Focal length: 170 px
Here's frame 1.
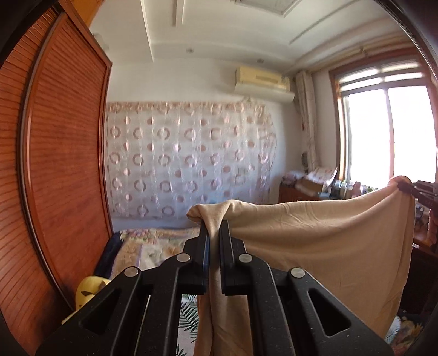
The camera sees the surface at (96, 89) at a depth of 72 centimetres.
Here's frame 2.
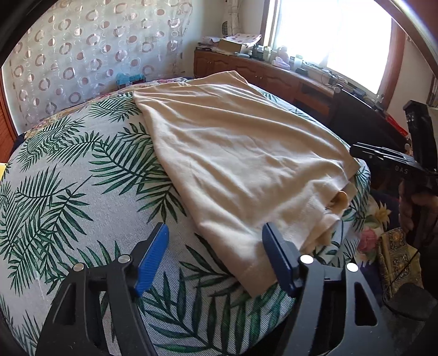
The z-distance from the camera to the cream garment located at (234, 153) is 17 centimetres.
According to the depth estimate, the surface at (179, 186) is 14 centimetres from the camera.
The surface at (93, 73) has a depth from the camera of 114 centimetres.
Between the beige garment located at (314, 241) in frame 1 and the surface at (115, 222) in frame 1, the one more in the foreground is the beige garment located at (314, 241) in frame 1.
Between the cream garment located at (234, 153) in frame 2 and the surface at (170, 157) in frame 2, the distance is 7 centimetres.
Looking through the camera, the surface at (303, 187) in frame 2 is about 15 centimetres away.
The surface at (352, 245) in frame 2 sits 14 centimetres from the camera.
